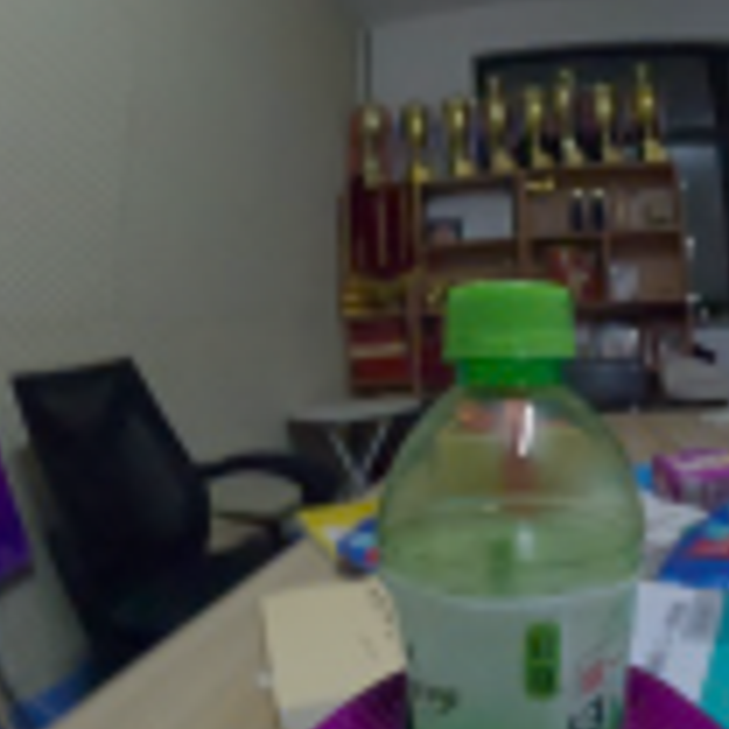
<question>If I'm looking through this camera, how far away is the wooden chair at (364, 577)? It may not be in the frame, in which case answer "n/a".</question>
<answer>n/a</answer>
<question>Give the pixel coordinates of the green bottle. It may not be in the frame, in which case answer "n/a".</question>
<answer>(515, 627)</answer>
<question>What's the distance from my viewpoint to the spot at (536, 718)?</question>
<answer>9cm</answer>
<question>Locate the black chair and estimate the distance from the camera (centimeters). It may not be in the frame, in which case answer "n/a".</question>
<answer>(129, 487), 135cm</answer>
<question>How distant is the spot at (115, 178) from the spot at (459, 178)?</question>
<answer>182cm</answer>
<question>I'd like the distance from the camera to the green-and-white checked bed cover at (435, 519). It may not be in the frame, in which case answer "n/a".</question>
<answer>n/a</answer>
